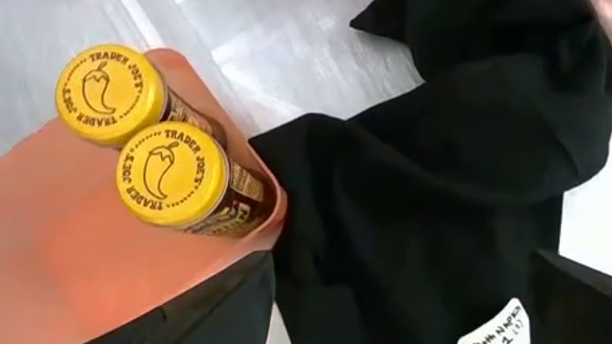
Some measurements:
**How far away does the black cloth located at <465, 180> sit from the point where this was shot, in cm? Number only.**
24.8

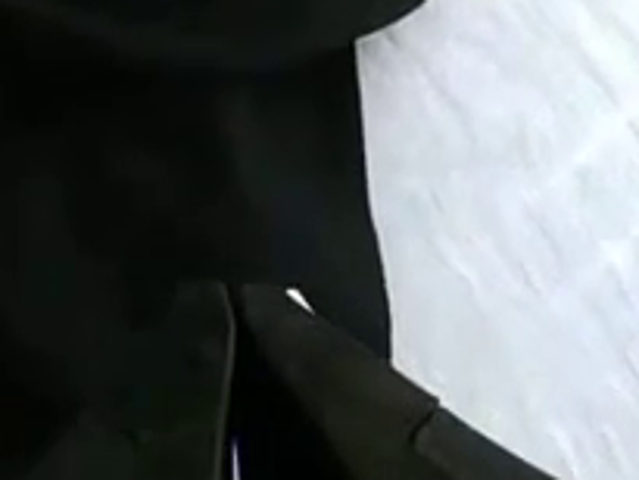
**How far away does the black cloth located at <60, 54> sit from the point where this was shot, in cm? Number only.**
24.9

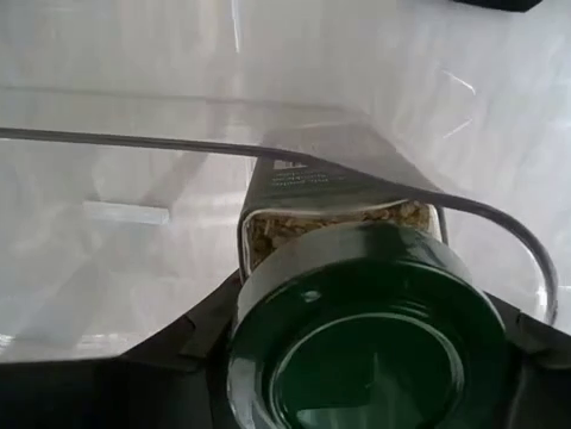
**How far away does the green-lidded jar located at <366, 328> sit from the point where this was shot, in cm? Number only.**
6.3

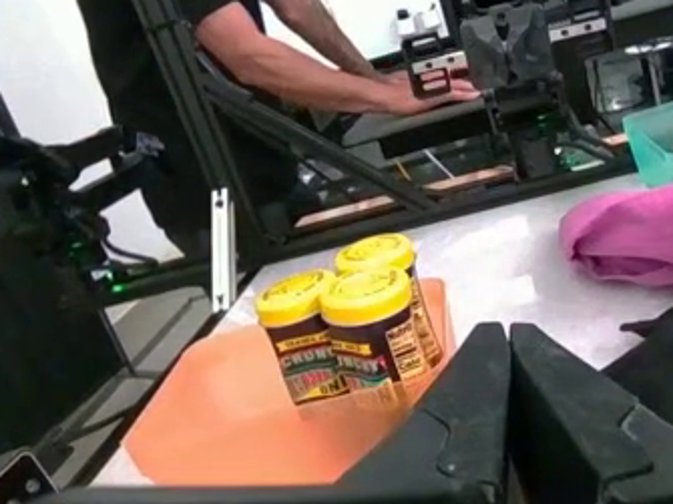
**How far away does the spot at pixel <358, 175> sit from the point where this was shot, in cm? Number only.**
79.6

